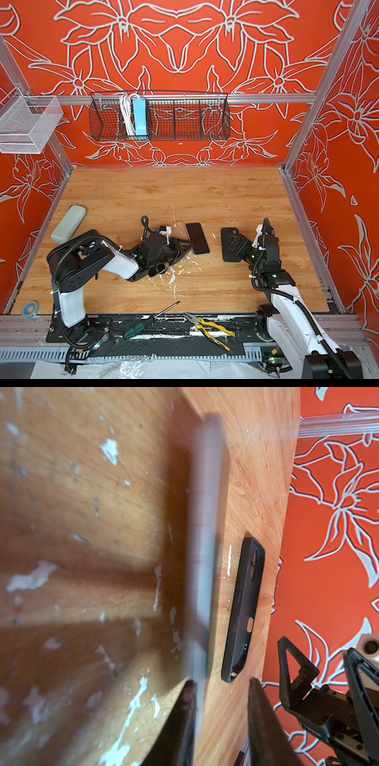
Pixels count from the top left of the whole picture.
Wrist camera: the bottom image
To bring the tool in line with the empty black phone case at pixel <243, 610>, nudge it right.
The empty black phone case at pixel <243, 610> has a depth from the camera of twenty-four centimetres.
